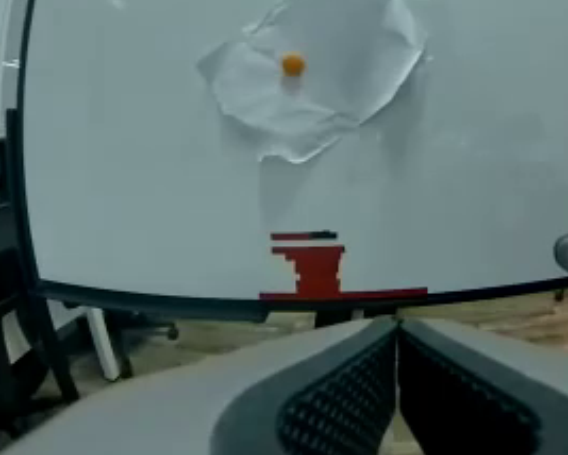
How far away from the viewer does pixel (160, 128) sit? Tell me briefly. Roughly 48.0 cm.
Range to pixel (443, 220)? Tell me briefly. 41.9 cm, roughly.
What's the z-distance of pixel (460, 243) from the camera? Tell me briefly. It's about 42.2 cm away.
More than 92 cm between the camera and pixel (447, 171)? no
how far is pixel (498, 288) from pixel (447, 171) in real life
Tell me briefly. About 20.8 cm.
Tell me if pixel (390, 139) is beyond 90 cm from the camera. no
Checking: how far is pixel (379, 43) from my camera right now? Tell me briefly. Somewhere near 37.2 cm.
How far is pixel (443, 220) from pixel (390, 139)? Tell me briefly. About 14.1 cm apart.
